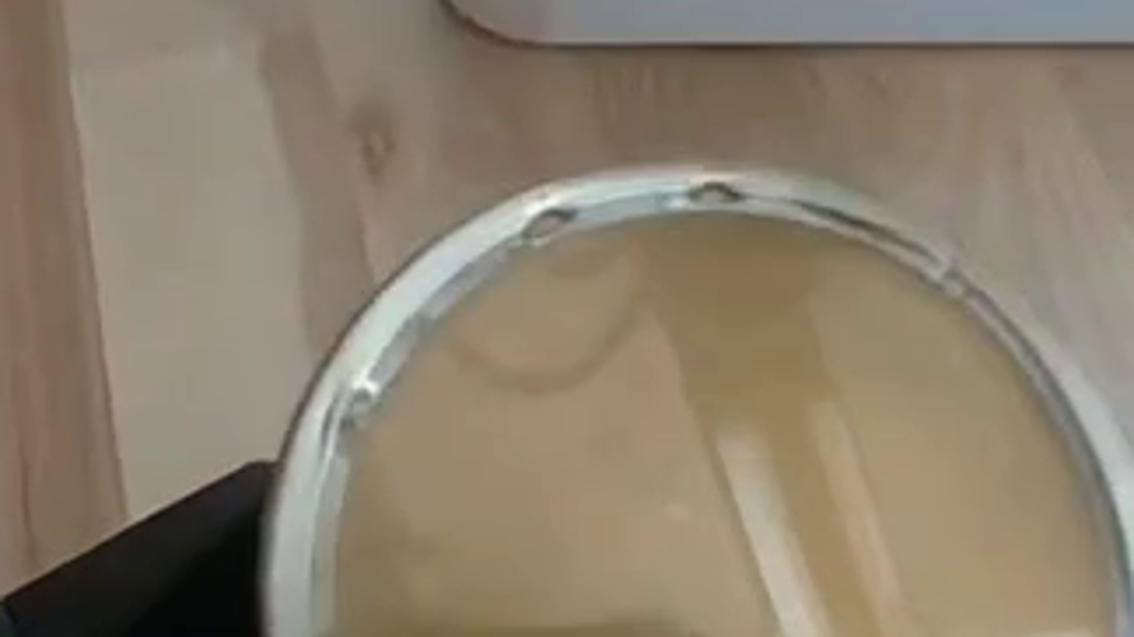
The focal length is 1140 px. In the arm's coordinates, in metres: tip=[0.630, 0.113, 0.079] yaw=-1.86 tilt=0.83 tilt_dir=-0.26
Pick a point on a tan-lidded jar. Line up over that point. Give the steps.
Tan-lidded jar: at (729, 554)
Where the gripper would land: (637, 504)
Gap right in the picture ≈ 0.004 m
Gap up in the picture ≈ -0.013 m
Picture right, in the arm's axes = (cos(yaw), sin(yaw)) = (cos(-1.86), sin(-1.86)) = (-0.285, -0.958)
Picture up, in the arm's axes = (-sin(yaw), cos(yaw)) = (0.958, -0.285)
Move = gap right × picture right + gap up × picture up = 0.004 × (-0.285, -0.958) + (-0.013) × (0.958, -0.285) = (-0.014, 0.000) m
Target = tip + move = (0.630, 0.113) + (-0.014, 0.000) = (0.616, 0.113) m
Length of the move = √((-0.014)² + 0.000²) = 0.014 m
Lined up already (within 0.02 m)? 0.014 < 0.02, so yes
